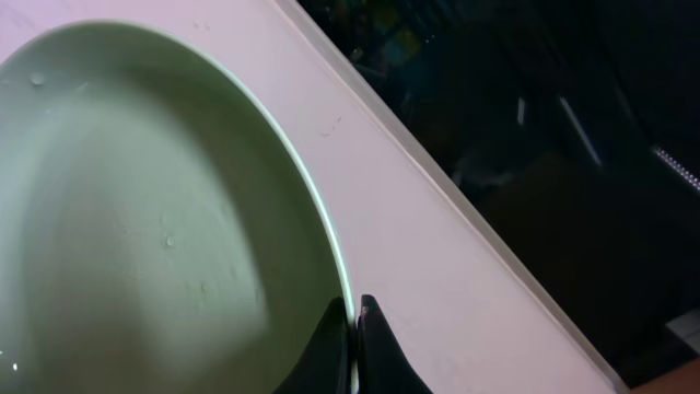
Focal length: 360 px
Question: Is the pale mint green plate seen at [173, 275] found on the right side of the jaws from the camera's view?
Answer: no

